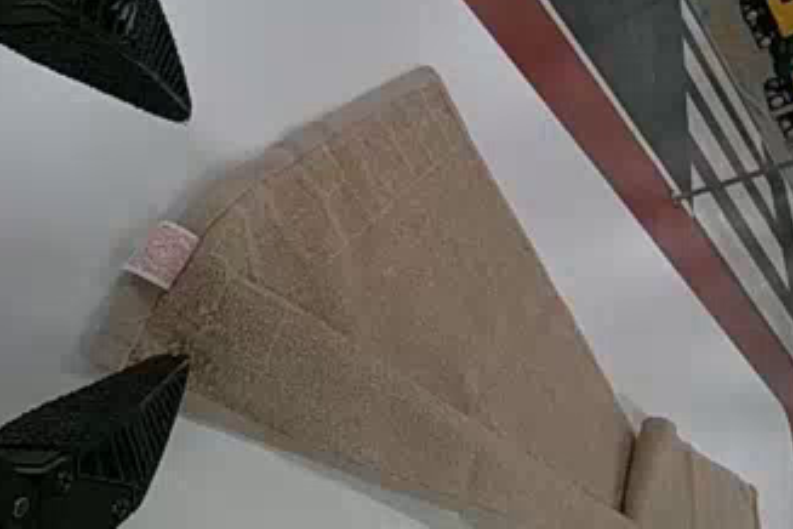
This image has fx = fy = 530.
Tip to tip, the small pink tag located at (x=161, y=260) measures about 3 centimetres.
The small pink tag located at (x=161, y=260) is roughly 2 centimetres across.
